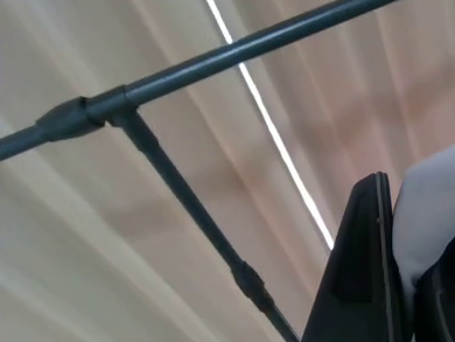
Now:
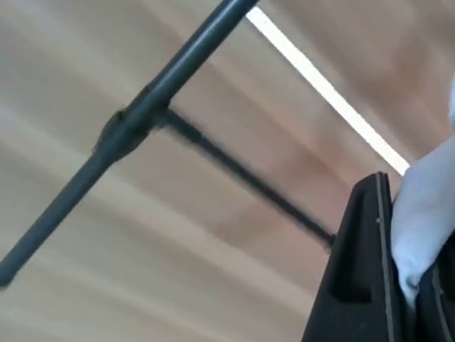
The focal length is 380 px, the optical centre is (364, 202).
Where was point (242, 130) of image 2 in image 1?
[177, 131]
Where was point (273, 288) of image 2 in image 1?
[146, 287]
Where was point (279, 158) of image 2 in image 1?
[204, 167]
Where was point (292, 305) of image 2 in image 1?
[160, 308]
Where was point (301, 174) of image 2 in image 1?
[219, 189]
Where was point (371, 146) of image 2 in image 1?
[293, 185]
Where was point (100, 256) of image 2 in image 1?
out of view
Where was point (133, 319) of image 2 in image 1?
out of view
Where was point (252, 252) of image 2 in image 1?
[139, 246]
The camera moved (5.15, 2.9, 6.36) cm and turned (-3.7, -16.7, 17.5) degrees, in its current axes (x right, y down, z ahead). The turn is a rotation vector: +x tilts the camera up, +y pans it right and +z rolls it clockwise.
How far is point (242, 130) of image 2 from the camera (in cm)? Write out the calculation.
Same point in image 1: (177, 131)
Lens distortion: small
Corrected for the turn = (177, 131) rotated by (3.7, 16.7, -17.5) degrees = (283, 152)
Disparity in x = 283 − 242 = 41 px
Pixels from centre = 283 − 364 = -81 px
Depth = (focal length × move right − pixels from centre × move ahead) / disparity = (380 × 5.15 − (-81) × 6.36) / 41 = (1957 − (-515.16)) / 41 = 2472.16 / 41 = 60.3 cm
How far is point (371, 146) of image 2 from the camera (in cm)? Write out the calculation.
Same point in image 1: (293, 185)
Lens distortion: small
Corrected for the turn = (293, 185) rotated by (3.7, 16.7, -17.5) degrees = (397, 166)
Disparity in x = 397 − 371 = 26 px
Pixels from centre = 397 − 364 = 33 px
Depth = (focal length × move right − pixels from centre × move ahead) / disparity = (380 × 5.15 − 33 × 6.36) / 26 = (1957 − 209.88) / 26 = 1747.12 / 26 = 67.2 cm
